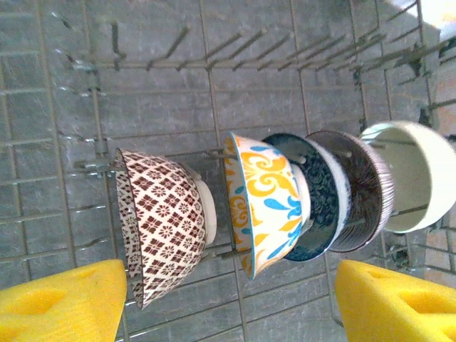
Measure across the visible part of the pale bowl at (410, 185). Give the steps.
Physical size: about 9.8 cm
Opposite edges: (401, 120), (430, 224)
Apparent size = sqrt((430 - 401)^2 + (224 - 120)^2) = 108 px
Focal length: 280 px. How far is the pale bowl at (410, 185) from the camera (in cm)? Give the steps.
Depth = focal length * physical size / apparent size = 280 * 9.8 / 108 = 25.4 cm
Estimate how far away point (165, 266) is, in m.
0.163
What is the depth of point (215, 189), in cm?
31.1
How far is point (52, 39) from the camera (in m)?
0.263
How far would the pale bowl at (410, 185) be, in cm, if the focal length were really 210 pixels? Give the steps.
Depth = focal length * physical size / apparent size = 210 * 9.8 / 108 = 19.1 cm
